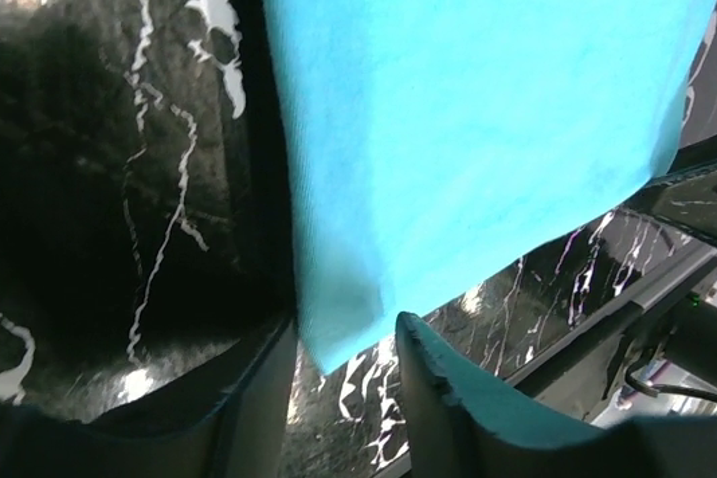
tcp to the turquoise cloth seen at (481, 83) along the approach axis, how far
No need to be exact.
The axial distance from the jaws to the turquoise cloth is 5 centimeters.
In which direction and by how much should the end effector translate sideways to align with the turquoise cloth? No need to be exact.
The arm's lateral step to align the jaws with the turquoise cloth is 4 centimeters right.
